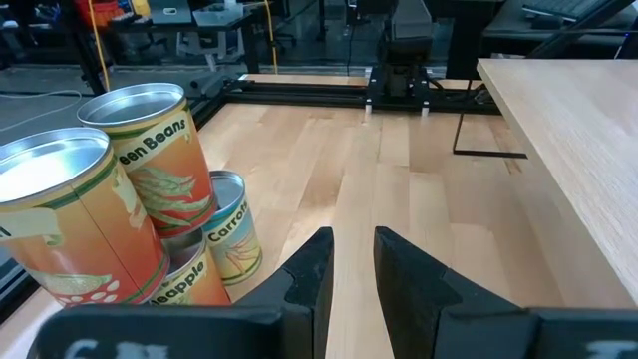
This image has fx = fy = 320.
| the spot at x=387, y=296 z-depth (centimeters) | 9 |
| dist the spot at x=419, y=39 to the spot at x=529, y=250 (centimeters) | 37 |
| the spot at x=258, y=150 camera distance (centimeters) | 53 |
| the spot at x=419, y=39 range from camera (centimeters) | 53 |
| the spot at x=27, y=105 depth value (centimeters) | 283 |
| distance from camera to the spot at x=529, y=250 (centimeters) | 35 |
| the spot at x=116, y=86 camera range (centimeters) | 302 |
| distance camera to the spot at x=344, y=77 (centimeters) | 75 |
